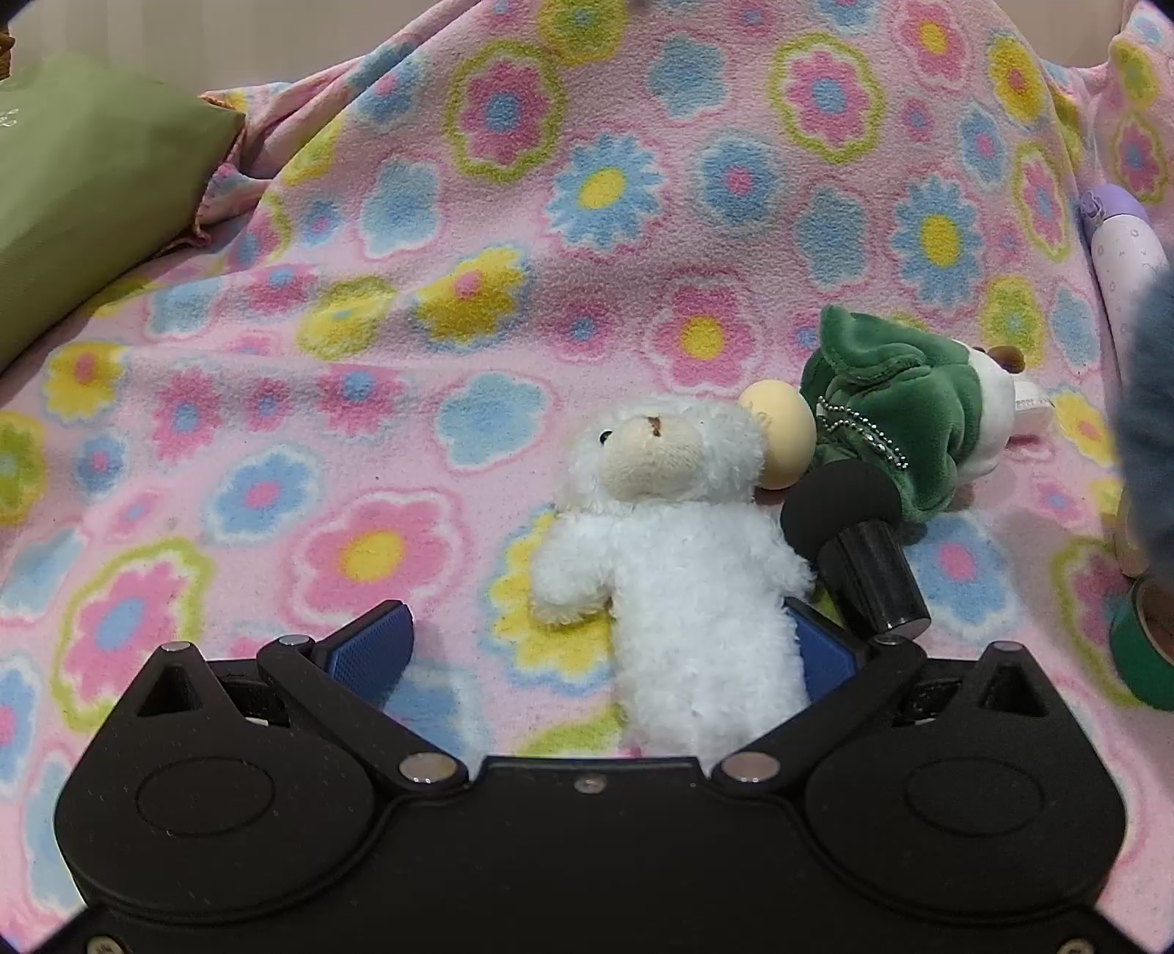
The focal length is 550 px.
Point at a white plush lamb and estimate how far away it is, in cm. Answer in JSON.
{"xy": [683, 566], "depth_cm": 12.5}
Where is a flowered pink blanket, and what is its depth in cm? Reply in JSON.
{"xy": [294, 412], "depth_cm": 21.3}
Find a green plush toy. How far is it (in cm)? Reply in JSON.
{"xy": [903, 412], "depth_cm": 15.4}
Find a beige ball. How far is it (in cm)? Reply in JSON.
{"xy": [782, 441], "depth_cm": 16.9}
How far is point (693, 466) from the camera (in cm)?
13.3
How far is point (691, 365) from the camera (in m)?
0.253
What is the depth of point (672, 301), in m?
0.258
